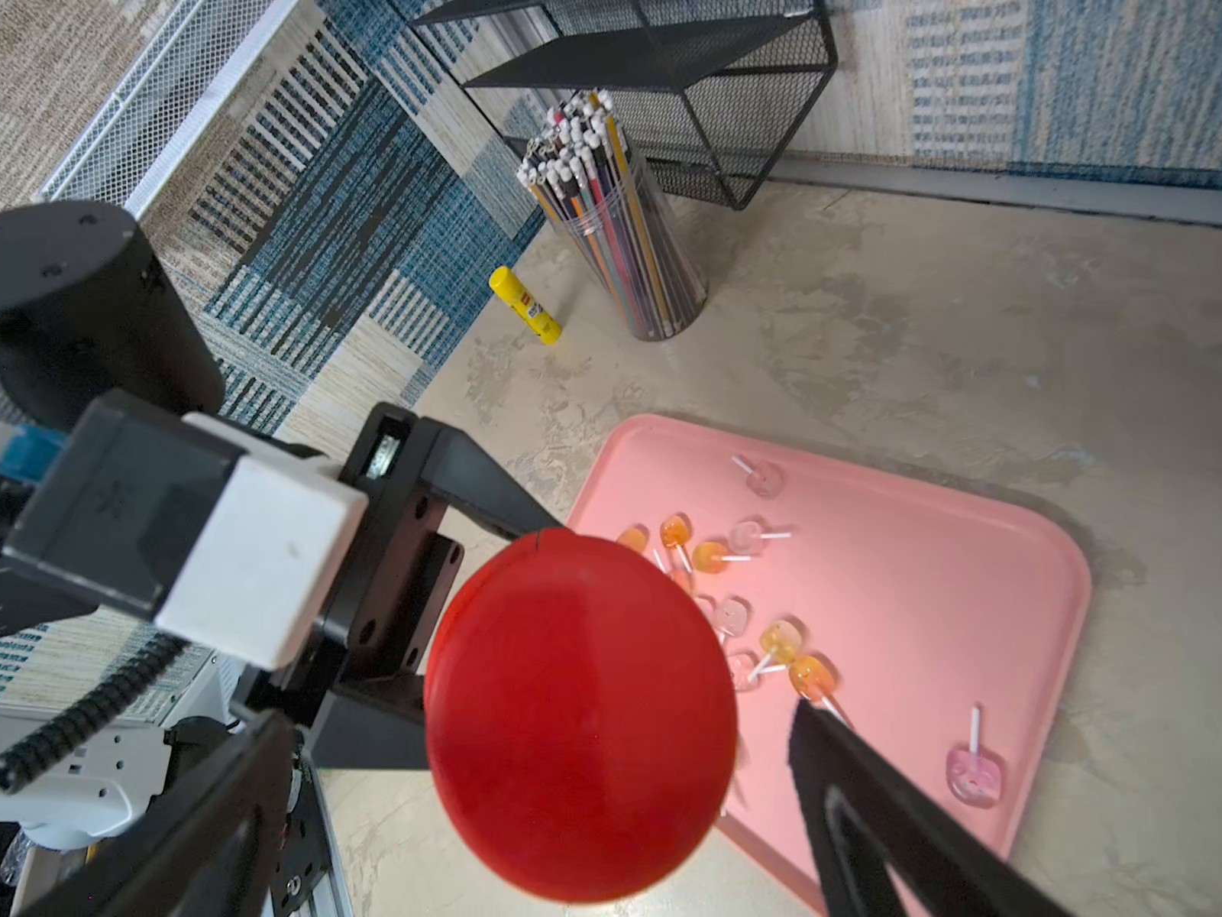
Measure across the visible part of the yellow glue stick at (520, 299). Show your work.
Actual span ≈ 10.1 cm
Edges: (493, 272), (558, 338)
Apparent span = sqrt((558 - 493)^2 + (338 - 272)^2) = 93 px
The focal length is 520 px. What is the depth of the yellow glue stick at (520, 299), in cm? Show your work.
Distance = focal length * actual span / apparent span = 520 * 10.1 / 93 = 56.5 cm
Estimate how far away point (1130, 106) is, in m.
0.306
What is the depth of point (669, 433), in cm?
43.5
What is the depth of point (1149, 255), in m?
0.297
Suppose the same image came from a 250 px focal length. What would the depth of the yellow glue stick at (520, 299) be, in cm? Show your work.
Distance = focal length * actual span / apparent span = 250 * 10.1 / 93 = 27.2 cm
